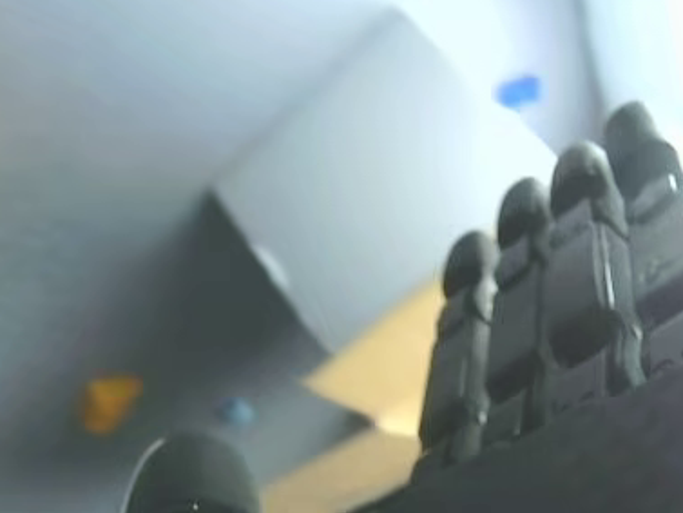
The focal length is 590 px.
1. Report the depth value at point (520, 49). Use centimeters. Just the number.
40.8
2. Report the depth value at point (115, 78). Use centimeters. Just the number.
29.6
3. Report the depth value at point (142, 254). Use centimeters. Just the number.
37.2
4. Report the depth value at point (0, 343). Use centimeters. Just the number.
36.7
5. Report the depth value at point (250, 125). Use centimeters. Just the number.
34.6
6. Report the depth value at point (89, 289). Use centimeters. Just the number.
37.1
